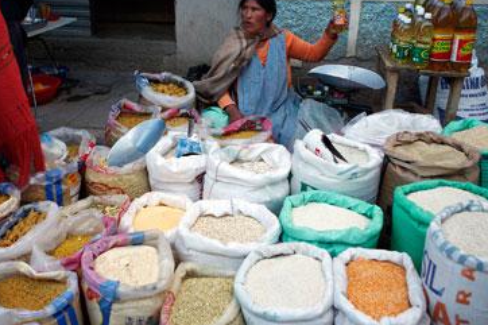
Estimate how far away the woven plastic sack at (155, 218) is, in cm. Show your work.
Edge pixels: (119, 228), (191, 202)
True size ≈ 40.8 cm
Apparent size = √((191 − 119)² + (228 − 202)²) = 77 px
Focal length ≈ 520 px
Depth = focal length × true size / apparent size = 520 × 40.8 / 77 = 275.5 cm
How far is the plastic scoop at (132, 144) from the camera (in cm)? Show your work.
Edge pixels: (108, 165), (164, 120)
True size ≈ 41.9 cm
Apparent size = √((164 − 108)² + (165 − 120)²) = 72 px
Depth = focal length × true size / apparent size = 520 × 41.9 / 72 = 302.6 cm
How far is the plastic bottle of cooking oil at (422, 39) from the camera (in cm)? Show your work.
Edge pixels: (426, 12), (419, 67)
True size ≈ 35.3 cm
Apparent size = √((426 − 419)² + (67 − 12)²) = 55 px
Depth = focal length × true size / apparent size = 520 × 35.3 / 55 = 333.7 cm
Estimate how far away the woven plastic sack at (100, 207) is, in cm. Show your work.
Edge pixels: (61, 209), (126, 209)
True size ≈ 34.5 cm
Apparent size = 126 − 61 = 65 px
Depth = focal length × true size / apparent size = 520 × 34.5 / 65 = 276.0 cm
